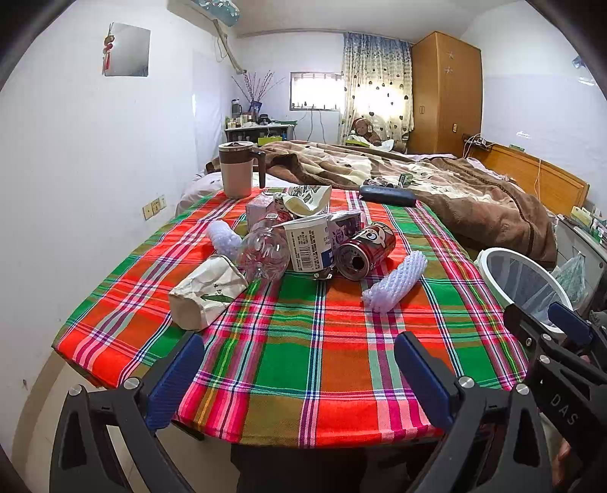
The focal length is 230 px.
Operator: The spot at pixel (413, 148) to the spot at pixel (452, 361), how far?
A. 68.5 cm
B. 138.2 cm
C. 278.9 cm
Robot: C
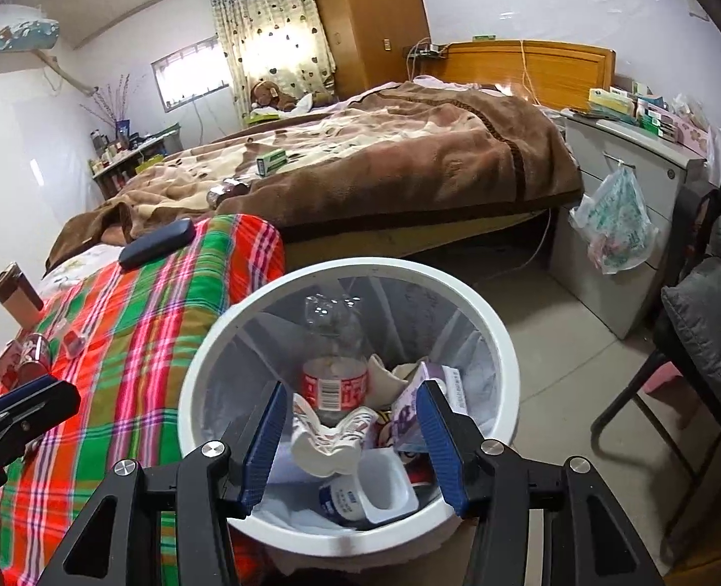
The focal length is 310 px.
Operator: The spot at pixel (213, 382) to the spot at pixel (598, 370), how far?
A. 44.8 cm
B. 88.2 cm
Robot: B
